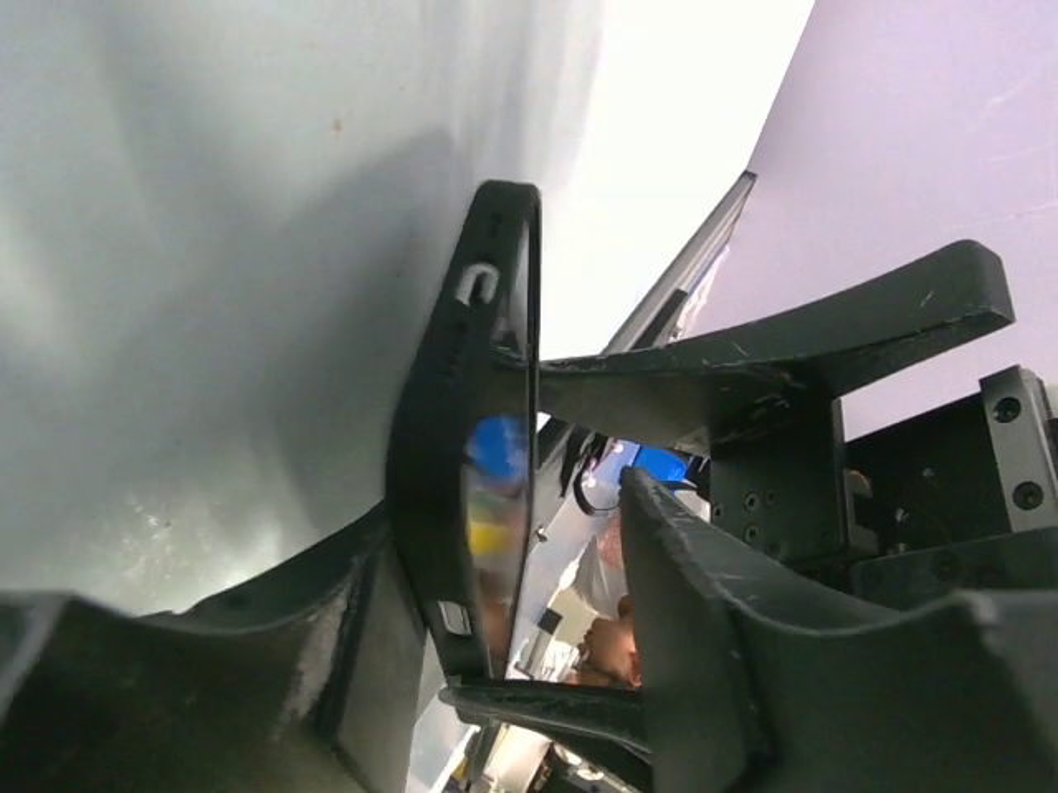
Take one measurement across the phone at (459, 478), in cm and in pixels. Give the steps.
True span ≈ 10.6 cm
Edge pixels: (447, 674), (479, 186)
Span in the image = √((479 − 447)² + (674 − 186)²) = 489 px
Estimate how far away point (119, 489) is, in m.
0.096
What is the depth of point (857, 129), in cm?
58.6
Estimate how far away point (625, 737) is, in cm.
13.7
